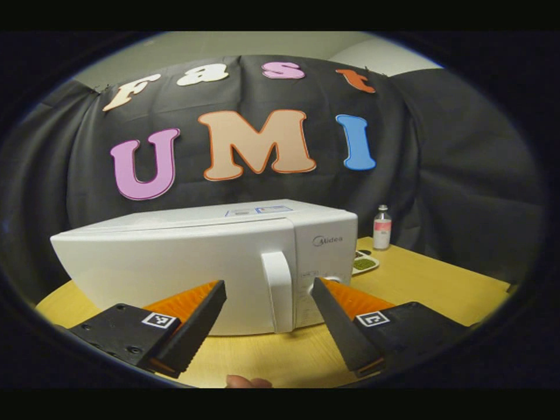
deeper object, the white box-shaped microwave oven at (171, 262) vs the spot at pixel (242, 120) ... The spot at pixel (242, 120)
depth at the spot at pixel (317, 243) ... 0.178 meters
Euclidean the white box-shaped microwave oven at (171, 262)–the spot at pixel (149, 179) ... 0.494 meters
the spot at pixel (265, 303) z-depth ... 0.182 meters
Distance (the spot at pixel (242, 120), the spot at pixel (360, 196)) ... 0.514 meters
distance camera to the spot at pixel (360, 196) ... 0.654 meters
